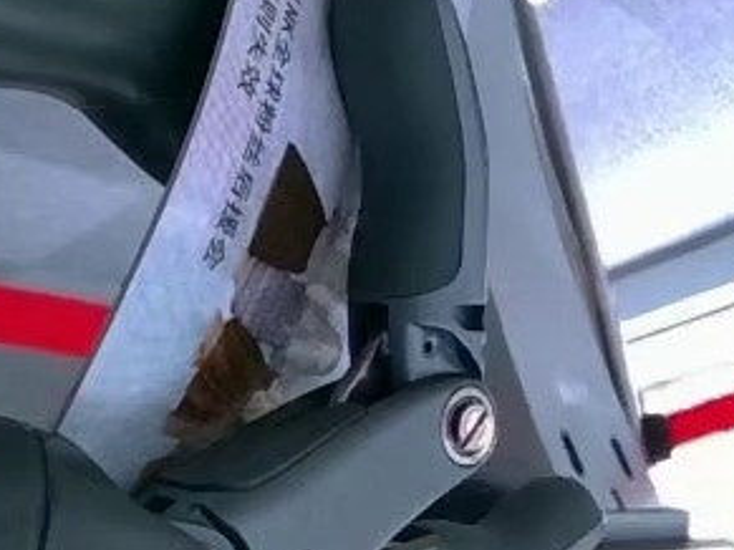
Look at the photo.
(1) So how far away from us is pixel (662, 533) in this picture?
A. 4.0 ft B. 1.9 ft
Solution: A. 4.0 ft
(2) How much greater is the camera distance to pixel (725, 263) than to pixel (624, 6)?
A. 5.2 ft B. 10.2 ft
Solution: A. 5.2 ft
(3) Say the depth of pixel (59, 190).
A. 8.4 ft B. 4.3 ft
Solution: A. 8.4 ft
